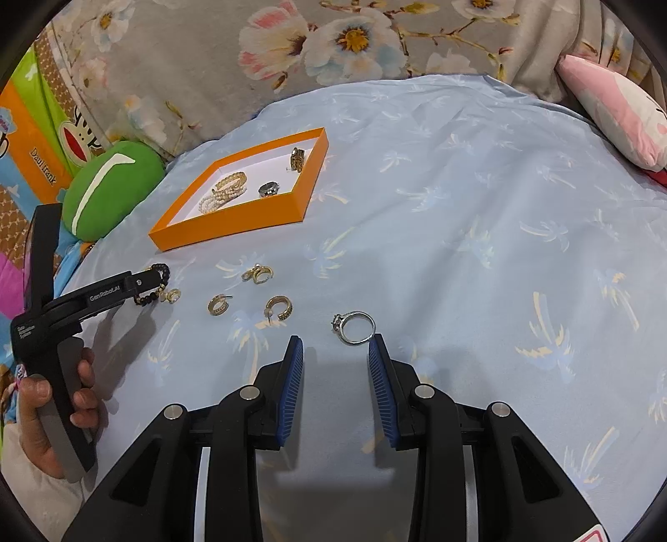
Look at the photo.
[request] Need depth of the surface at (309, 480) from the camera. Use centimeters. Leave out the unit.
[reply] 9.4
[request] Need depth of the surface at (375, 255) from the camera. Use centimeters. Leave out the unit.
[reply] 18.0
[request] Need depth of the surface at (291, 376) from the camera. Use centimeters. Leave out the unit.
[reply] 9.5
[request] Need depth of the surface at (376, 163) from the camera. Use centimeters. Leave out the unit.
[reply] 28.0
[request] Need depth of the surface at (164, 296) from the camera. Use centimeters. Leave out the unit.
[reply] 21.5
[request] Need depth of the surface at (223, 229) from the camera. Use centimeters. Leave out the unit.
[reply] 24.7
